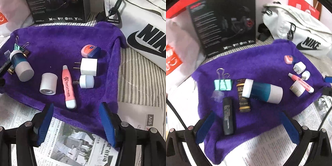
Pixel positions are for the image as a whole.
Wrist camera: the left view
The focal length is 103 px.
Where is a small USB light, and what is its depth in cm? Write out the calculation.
Location: (86, 81)
Edge pixels: (73, 81), (94, 81)
Size in pixels = 94 - 73 = 21 px
Actual size: about 3.6 cm
Distance from the camera = focal length * actual size / size in pixels = 103 * 3.6 / 21 = 17.7 cm
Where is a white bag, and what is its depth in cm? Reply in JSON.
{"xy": [150, 18], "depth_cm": 13.2}
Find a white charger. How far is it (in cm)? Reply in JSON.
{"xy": [88, 66], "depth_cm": 17.7}
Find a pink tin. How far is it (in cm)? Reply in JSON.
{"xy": [89, 50], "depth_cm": 20.4}
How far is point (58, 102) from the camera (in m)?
0.176
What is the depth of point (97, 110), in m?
0.158
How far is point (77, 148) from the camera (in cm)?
13.4
